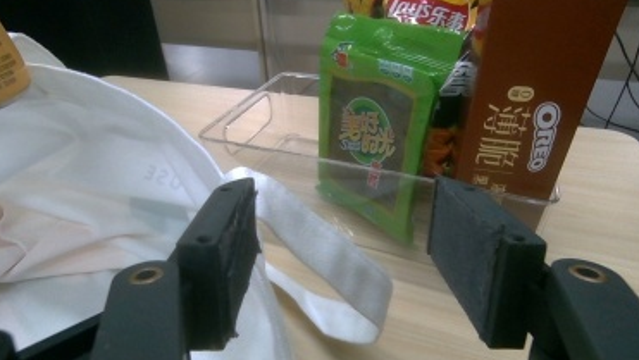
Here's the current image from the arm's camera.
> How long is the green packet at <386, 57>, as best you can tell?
0.138 metres
